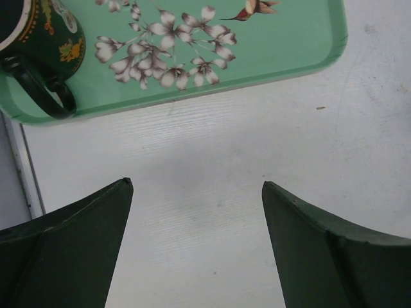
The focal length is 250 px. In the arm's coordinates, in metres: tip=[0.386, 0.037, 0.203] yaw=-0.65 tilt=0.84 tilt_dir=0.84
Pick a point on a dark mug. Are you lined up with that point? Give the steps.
Dark mug: at (45, 32)
Where the gripper would land if it went straight down: (189, 163)
Error right in the picture ≈ -0.133 m
Error up in the picture ≈ 0.126 m
Picture right, in the arm's axes = (cos(yaw), sin(yaw)) = (cos(-0.65), sin(-0.65)) = (0.796, -0.605)
Picture up, in the arm's axes = (-sin(yaw), cos(yaw)) = (0.605, 0.796)
Move = error right × picture right + error up × picture up = -0.133 × (0.796, -0.605) + 0.126 × (0.605, 0.796) = (-0.030, 0.181) m
Goal = tip + move = (0.386, 0.037) + (-0.030, 0.181) = (0.356, 0.218) m
Distance to move = √((-0.030)² + 0.181²) = 0.183 m
Lined up (within 0.02 m)? 0.183 ≥ 0.02, so no
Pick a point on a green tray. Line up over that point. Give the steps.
Green tray: at (289, 51)
Where the gripper would land if it went straight down: (189, 163)
Error right in the picture ≈ 0.132 m
Error up in the picture ≈ 0.150 m
Picture right, in the arm's axes = (cos(yaw), sin(yaw)) = (cos(-0.65), sin(-0.65)) = (0.796, -0.605)
Picture up, in the arm's axes = (-sin(yaw), cos(yaw)) = (0.605, 0.796)
Move = error right × picture right + error up × picture up = 0.132 × (0.796, -0.605) + 0.150 × (0.605, 0.796) = (0.196, 0.040) m
Goal = tip + move = (0.386, 0.037) + (0.196, 0.040) = (0.582, 0.077) m
Distance to move = √(0.196² + 0.040²) = 0.200 m
Lined up already (within 0.02 m)? 0.200 ≥ 0.02, so no
